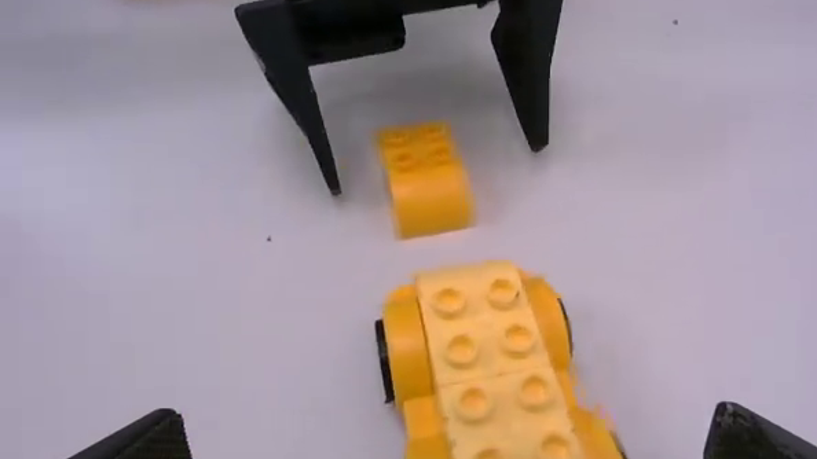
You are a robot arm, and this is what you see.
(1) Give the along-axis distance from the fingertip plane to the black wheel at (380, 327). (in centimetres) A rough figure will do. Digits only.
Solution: 7
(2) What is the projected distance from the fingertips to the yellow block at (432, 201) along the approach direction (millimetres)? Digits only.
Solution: 137
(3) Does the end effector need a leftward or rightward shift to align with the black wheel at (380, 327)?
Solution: left
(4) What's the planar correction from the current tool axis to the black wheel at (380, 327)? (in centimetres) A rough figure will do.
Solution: left: 2; down: 3
